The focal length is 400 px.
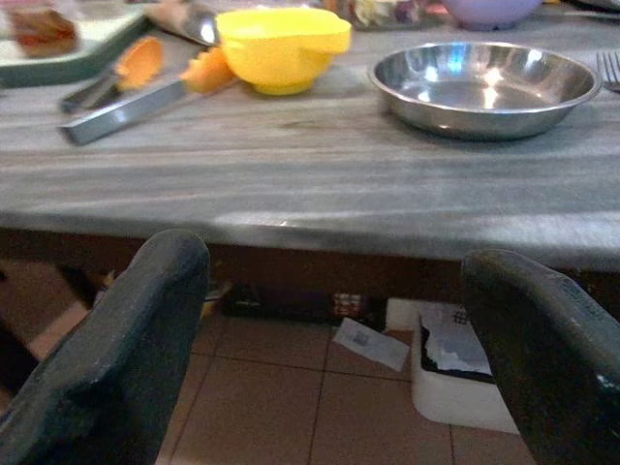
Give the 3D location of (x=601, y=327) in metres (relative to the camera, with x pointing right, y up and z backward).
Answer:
(0.047, -0.016, -0.064)

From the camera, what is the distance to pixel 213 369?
2.988 feet

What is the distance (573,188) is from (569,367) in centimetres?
19.4

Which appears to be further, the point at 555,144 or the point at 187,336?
the point at 555,144

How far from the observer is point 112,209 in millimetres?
228

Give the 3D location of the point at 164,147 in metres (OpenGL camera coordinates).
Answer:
(-0.106, 0.060, -0.282)

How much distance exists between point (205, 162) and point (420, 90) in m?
0.18

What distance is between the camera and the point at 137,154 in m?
0.28

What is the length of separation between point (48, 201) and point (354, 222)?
18.5 cm

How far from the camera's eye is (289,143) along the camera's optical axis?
0.28 metres

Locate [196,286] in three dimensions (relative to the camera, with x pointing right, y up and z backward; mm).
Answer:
(-26, -12, -87)

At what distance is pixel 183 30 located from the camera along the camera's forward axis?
47.6cm

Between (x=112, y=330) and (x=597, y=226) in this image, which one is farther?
(x=597, y=226)

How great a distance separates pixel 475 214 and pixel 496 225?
1.2 cm

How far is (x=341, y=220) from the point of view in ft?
0.69

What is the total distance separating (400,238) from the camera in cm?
20.4

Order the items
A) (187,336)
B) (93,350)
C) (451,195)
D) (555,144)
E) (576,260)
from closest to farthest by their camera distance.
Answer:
1. (93,350)
2. (187,336)
3. (576,260)
4. (451,195)
5. (555,144)

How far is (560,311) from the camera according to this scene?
6.8 centimetres

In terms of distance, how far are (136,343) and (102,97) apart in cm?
33.4

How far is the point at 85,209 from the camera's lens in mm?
229

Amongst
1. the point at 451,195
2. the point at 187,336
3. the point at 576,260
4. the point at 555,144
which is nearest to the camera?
the point at 187,336

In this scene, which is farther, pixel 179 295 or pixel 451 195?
pixel 451 195

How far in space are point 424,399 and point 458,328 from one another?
7.51 inches
